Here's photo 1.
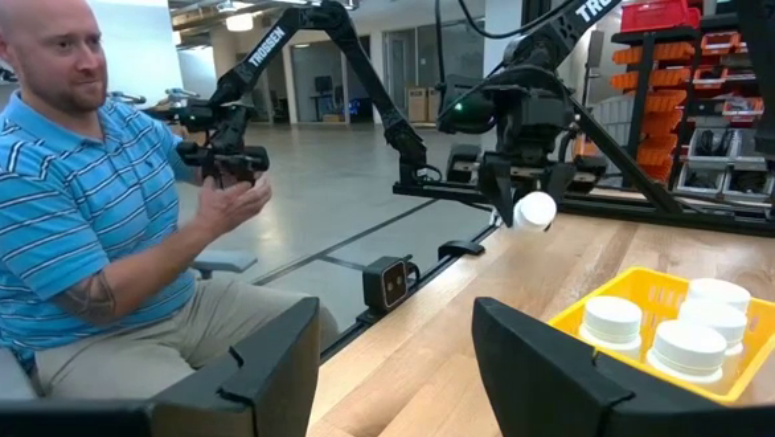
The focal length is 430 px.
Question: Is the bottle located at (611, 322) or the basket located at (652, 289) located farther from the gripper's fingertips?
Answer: The basket.

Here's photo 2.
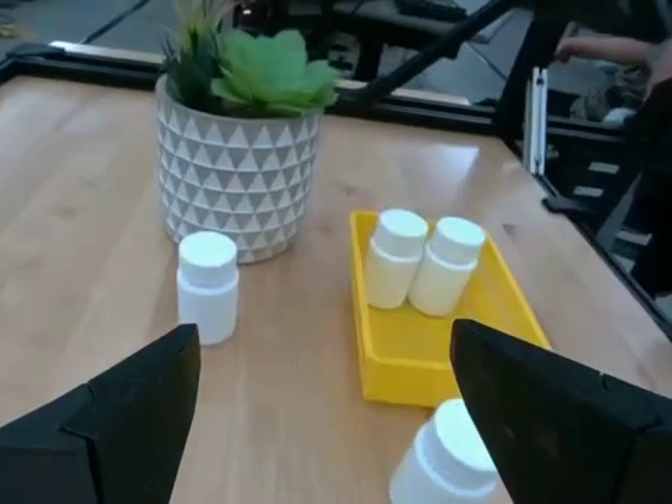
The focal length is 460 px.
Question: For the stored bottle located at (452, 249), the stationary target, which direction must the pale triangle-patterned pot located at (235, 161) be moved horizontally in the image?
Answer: Right.

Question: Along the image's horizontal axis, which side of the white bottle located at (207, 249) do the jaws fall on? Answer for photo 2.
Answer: Right.

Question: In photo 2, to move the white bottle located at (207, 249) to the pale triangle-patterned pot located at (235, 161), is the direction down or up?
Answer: Up.

